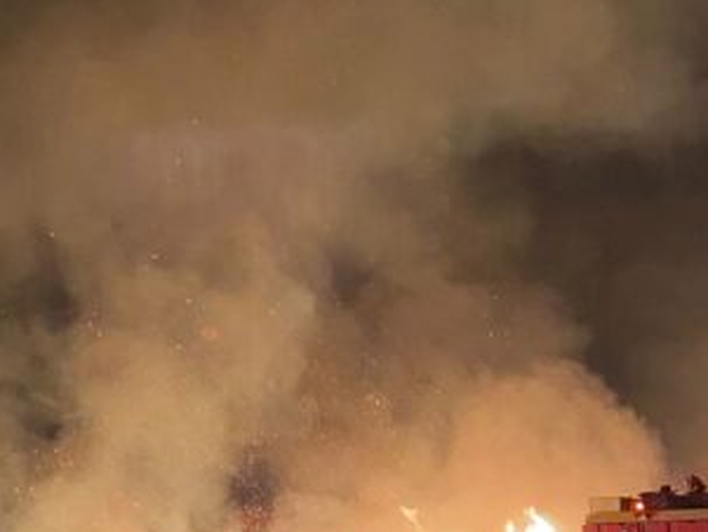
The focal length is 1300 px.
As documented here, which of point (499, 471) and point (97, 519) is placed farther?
point (499, 471)

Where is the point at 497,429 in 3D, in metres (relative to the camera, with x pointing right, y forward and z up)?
(4.49, 41.80, -5.17)

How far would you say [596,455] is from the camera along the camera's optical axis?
42719 millimetres

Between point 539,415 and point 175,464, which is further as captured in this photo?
point 539,415

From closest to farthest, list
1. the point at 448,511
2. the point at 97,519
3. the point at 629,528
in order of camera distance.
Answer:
the point at 629,528 < the point at 97,519 < the point at 448,511

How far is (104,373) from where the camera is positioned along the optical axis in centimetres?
3466

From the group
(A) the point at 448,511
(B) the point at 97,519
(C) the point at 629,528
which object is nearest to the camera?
(C) the point at 629,528

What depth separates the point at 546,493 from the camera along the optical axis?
134 feet

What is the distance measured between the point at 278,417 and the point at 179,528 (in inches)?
209

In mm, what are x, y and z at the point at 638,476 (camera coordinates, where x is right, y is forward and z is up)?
(9223, 43582, -6870)

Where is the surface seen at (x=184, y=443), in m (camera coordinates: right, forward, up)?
(-4.69, 35.83, -4.92)

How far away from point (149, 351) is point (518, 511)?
1304cm

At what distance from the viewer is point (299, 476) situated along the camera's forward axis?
42349 millimetres

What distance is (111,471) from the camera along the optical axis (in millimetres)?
34213

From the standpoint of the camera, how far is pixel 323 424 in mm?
42424

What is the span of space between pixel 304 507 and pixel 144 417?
8671 mm

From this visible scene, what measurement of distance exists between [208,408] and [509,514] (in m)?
10.4

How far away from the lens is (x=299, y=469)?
42.4 meters

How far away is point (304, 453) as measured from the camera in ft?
139

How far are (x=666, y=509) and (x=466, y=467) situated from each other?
22735mm

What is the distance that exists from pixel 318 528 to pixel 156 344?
9781mm

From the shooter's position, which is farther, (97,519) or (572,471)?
(572,471)

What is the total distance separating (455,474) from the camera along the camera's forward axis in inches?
1620
